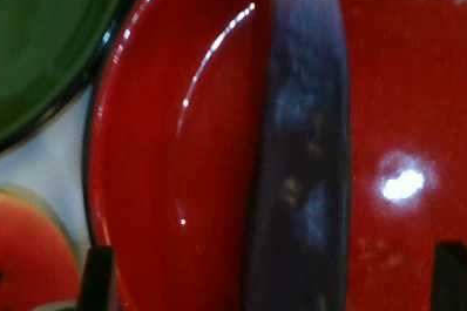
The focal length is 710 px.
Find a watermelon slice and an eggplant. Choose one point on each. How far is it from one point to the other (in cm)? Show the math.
Watermelon slice: at (15, 264), depth ≈ 26.3 cm
Eggplant: at (299, 215), depth ≈ 26.7 cm
Gap across the image ≈ 10.7 cm
Depth gap = 26.7 - 26.3 = 0.4 cm
Distance = √(gap across the image² + depth gap²) = √(10.7² + 0.4²) = 10.7 cm
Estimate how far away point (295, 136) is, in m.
0.269
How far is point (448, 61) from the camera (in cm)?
29.5
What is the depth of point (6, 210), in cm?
25.9
